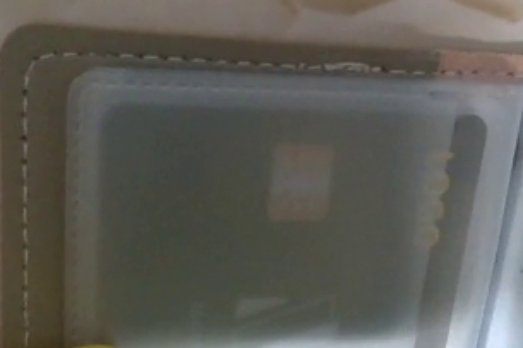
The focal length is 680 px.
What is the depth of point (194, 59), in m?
0.09
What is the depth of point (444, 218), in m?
0.10
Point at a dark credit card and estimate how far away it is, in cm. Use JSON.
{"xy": [287, 218], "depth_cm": 9.3}
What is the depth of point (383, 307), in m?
0.10
